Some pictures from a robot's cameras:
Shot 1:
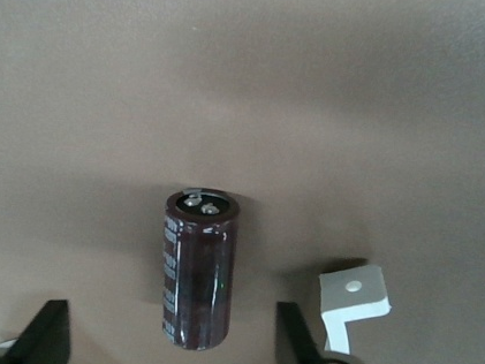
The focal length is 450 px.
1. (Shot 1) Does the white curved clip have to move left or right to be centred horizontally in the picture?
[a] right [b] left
b
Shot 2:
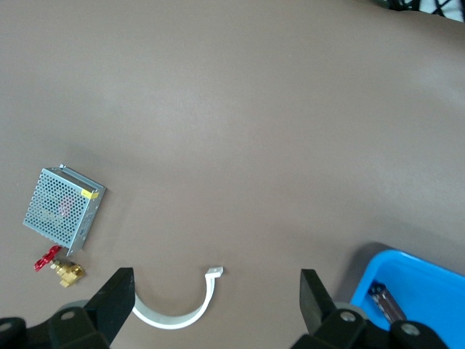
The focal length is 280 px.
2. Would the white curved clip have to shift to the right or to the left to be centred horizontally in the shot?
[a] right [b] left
a
